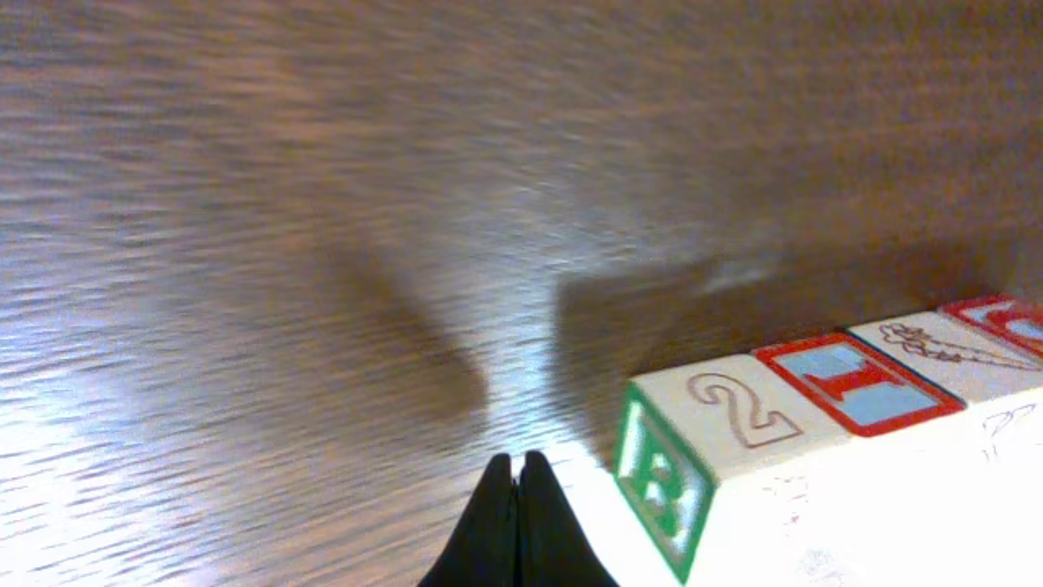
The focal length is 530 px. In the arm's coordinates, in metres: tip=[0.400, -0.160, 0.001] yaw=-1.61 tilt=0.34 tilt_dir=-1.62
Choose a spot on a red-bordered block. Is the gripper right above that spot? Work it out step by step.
Red-bordered block: pixel (871, 393)
Where the gripper would land: (499, 441)
Error right in the image ~ 0.072 m
Error up in the image ~ 0.010 m
Image right, in the arm's axes = (cos(yaw), sin(yaw)) = (cos(-1.61), sin(-1.61)) = (-0.039, -0.999)
Image up, in the arm's axes = (-sin(yaw), cos(yaw)) = (0.999, -0.039)
Move = error right * image right + error up * image up = 0.072 * (-0.039, -0.999) + 0.010 * (0.999, -0.039) = (0.007, -0.072) m
Goal = tip + move = (0.400, -0.160) + (0.007, -0.072) = (0.407, -0.232) m
Length of the move = sqrt(0.007**2 + (-0.072)**2) = 0.072 m
Lined up (within 0.02 m)? 0.072 >= 0.02, so no
